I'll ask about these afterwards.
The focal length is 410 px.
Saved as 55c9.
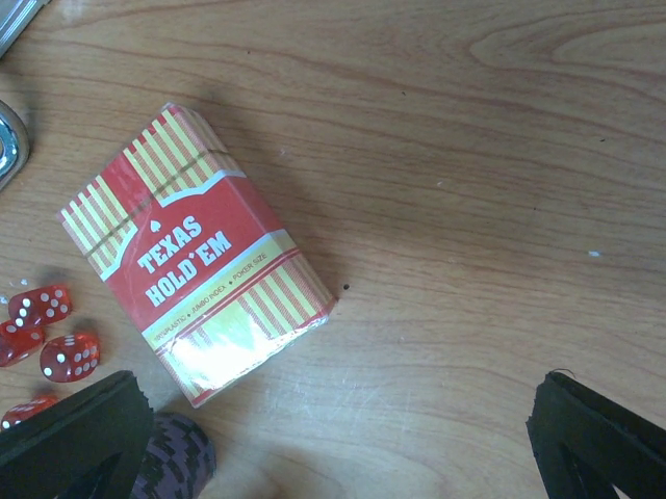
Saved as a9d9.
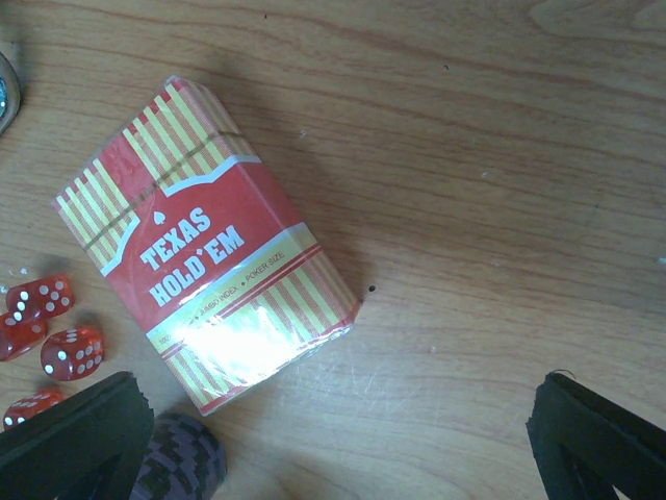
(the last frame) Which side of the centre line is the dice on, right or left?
left
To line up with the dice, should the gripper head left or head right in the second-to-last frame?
left
